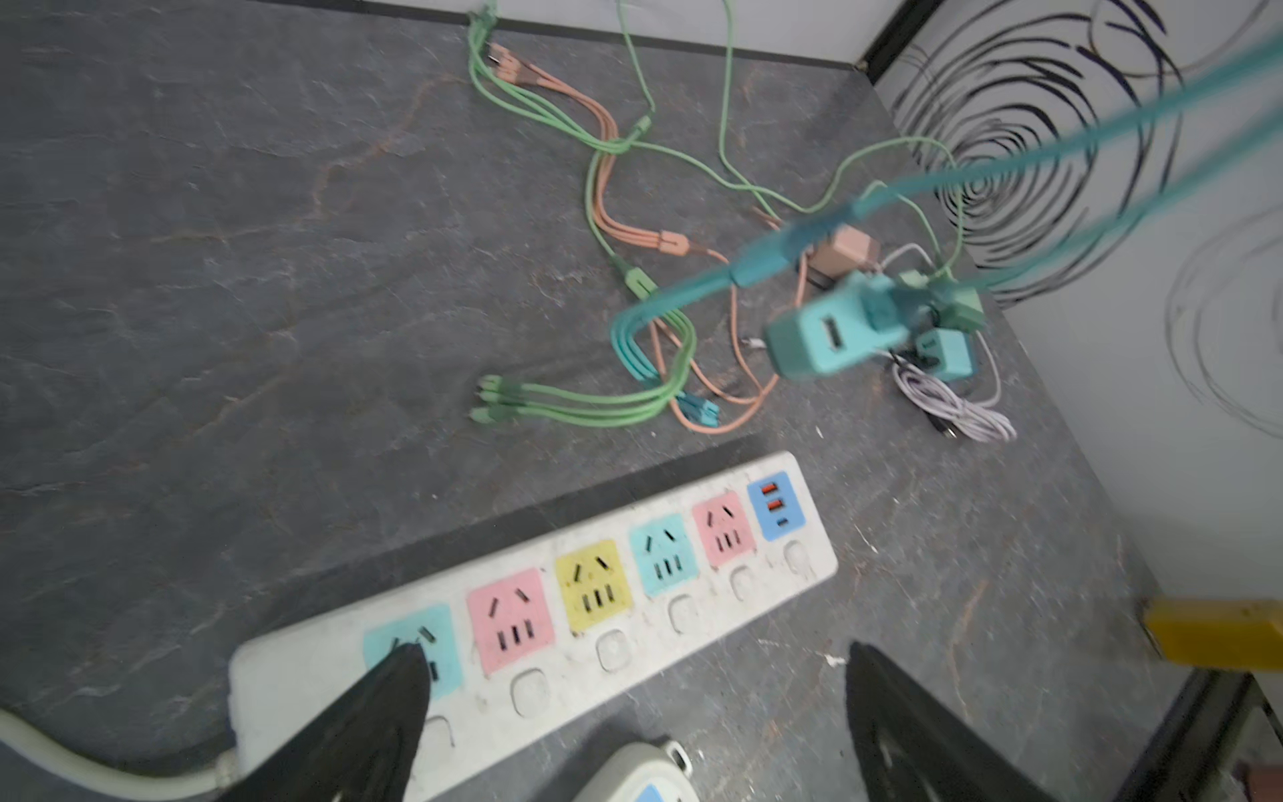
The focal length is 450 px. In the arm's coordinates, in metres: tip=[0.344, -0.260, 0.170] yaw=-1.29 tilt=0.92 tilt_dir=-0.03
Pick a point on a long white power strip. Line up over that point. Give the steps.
Long white power strip: at (556, 596)
Spot straight below the gripper: (528, 634)
Gap right in the image ≈ 0.013 m
Gap up in the image ≈ 0.015 m
Image right, in the arm's axes = (cos(yaw), sin(yaw)) = (cos(-1.29), sin(-1.29)) = (0.277, -0.961)
Image up, in the arm's axes = (-sin(yaw), cos(yaw)) = (0.961, 0.277)
Move = gap right × image right + gap up × image up = 0.013 × (0.277, -0.961) + 0.015 × (0.961, 0.277) = (0.018, -0.008) m
Target = tip + move = (0.344, -0.260) + (0.018, -0.008) = (0.362, -0.268) m
Distance to move = √(0.018² + (-0.008)²) = 0.01970 m
Lined up to begin with (within 0.02 m)? 0.01970 < 0.02, so yes
